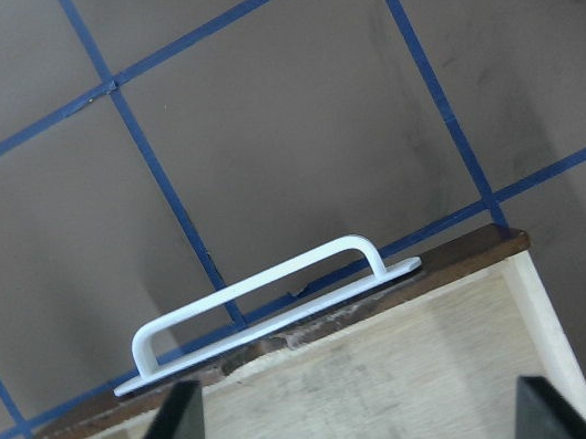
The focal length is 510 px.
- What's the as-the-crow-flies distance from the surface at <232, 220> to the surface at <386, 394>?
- 0.199 m.
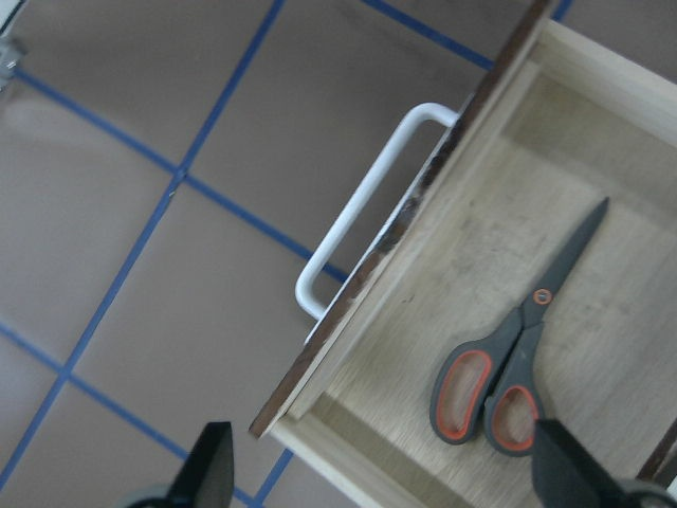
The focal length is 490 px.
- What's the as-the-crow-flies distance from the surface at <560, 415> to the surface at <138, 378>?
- 0.396 m.
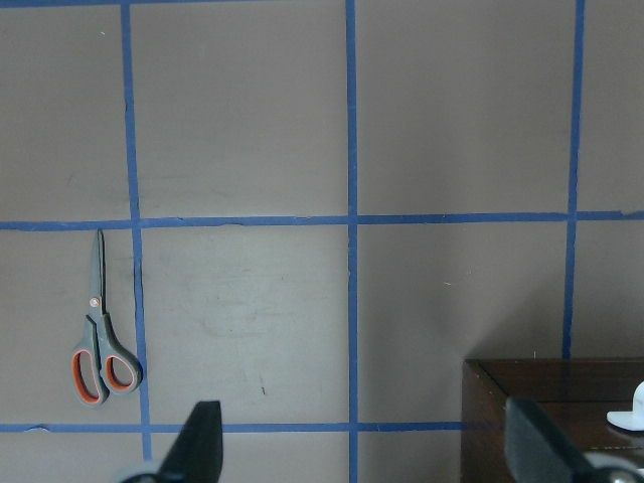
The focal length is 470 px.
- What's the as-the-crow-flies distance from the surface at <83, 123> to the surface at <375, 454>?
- 0.499 m.
